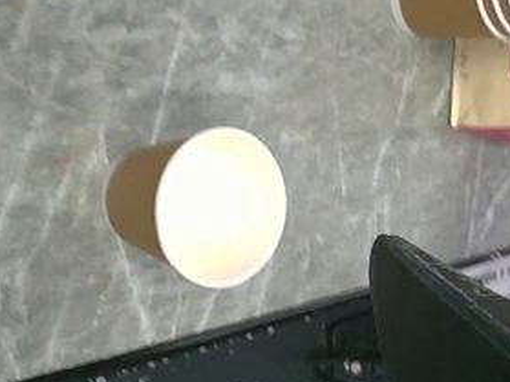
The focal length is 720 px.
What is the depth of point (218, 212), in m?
0.399
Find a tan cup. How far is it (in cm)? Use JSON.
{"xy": [200, 201], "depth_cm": 39.1}
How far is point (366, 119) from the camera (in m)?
0.592
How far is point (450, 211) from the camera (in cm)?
66.1
